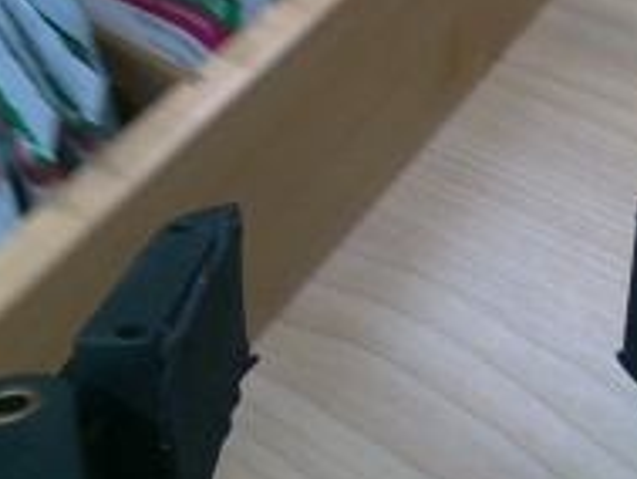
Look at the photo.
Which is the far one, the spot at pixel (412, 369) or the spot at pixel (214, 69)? the spot at pixel (412, 369)
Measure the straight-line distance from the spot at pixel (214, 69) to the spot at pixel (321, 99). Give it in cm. about 3.1 centimetres
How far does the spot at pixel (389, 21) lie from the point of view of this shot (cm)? about 18.3 centimetres
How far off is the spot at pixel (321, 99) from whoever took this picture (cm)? about 17.5 centimetres
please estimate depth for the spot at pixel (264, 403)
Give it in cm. about 19.3 centimetres
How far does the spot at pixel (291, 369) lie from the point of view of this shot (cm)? about 19.6 centimetres
